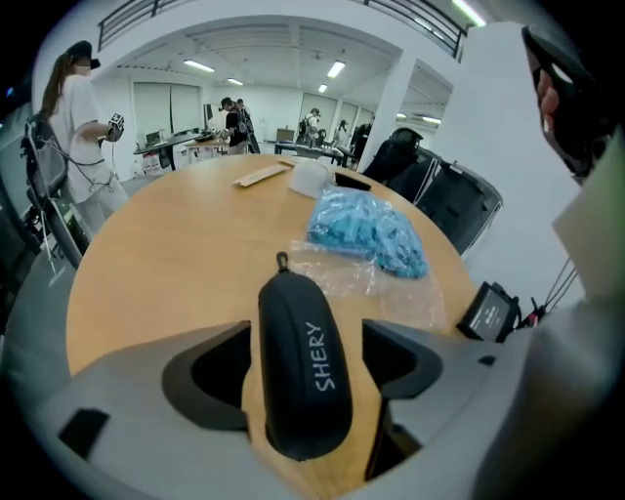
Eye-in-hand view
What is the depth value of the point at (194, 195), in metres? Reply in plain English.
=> The estimated depth of the point at (194, 195) from the camera is 0.280 m.
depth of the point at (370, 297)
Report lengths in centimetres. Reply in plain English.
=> The camera is separated from the point at (370, 297) by 18.4 cm.
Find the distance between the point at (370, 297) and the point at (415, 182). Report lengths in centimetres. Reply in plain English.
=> The real-world distance between the point at (370, 297) and the point at (415, 182) is approximately 169.3 cm.
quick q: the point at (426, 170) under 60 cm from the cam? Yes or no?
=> No
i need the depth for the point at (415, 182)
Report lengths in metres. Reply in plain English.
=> Looking through the camera, the point at (415, 182) is about 1.290 m away.
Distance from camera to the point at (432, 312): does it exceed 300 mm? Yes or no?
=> No
